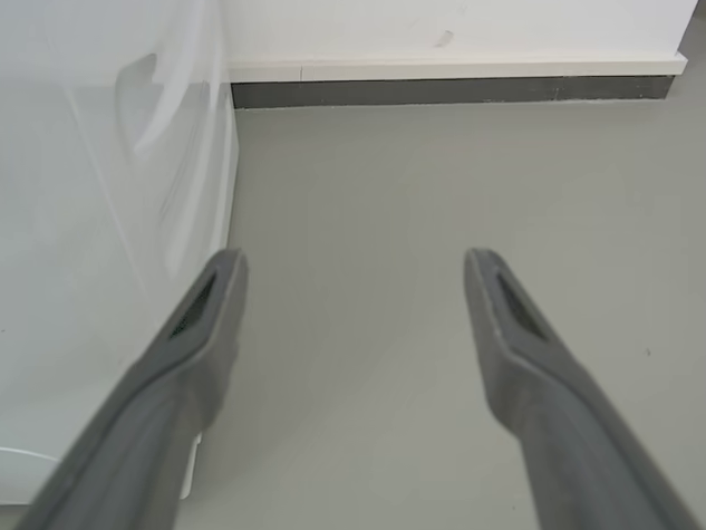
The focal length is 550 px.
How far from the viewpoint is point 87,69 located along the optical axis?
0.241 meters

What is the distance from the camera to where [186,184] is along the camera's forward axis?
1.451 ft

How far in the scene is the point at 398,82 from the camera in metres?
0.815

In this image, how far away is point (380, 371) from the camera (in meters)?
0.530

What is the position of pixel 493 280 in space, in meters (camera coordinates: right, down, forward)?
(0.026, 0.003, 0.101)

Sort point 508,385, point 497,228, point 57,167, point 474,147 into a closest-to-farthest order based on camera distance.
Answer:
1. point 508,385
2. point 57,167
3. point 497,228
4. point 474,147

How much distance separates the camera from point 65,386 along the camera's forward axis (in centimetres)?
29.0

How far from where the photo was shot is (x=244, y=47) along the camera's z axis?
30.48 inches

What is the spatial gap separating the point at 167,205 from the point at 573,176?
1.807ft

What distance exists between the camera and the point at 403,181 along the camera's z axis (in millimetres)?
720

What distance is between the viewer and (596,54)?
0.800 metres

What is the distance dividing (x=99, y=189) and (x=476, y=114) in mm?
676

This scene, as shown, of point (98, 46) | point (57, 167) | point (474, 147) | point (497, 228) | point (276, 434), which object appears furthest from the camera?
point (474, 147)

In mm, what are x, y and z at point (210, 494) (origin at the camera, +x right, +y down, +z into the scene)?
(-114, 184, 450)

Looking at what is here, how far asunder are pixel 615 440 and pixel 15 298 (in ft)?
0.789

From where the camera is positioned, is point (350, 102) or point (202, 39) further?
point (350, 102)

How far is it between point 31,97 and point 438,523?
0.399 meters

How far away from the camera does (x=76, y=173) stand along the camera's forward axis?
22.9 centimetres

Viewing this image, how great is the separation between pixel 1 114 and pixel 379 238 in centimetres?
49.9

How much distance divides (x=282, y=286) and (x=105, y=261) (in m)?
0.346

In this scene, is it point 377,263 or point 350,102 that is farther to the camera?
point 350,102

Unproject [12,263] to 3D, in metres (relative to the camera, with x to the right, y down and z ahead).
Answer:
(-0.136, -0.001, 0.218)

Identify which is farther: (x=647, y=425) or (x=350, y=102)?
(x=350, y=102)
